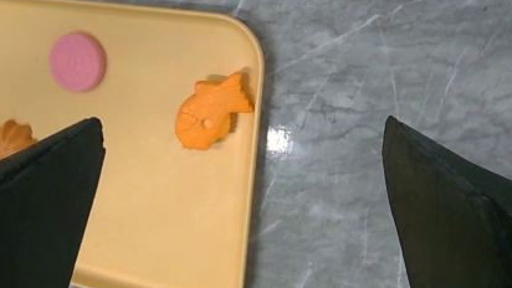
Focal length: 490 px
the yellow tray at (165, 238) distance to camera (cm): 36.2
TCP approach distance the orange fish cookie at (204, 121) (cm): 10.3
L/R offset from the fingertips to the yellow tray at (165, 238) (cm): left 6.2
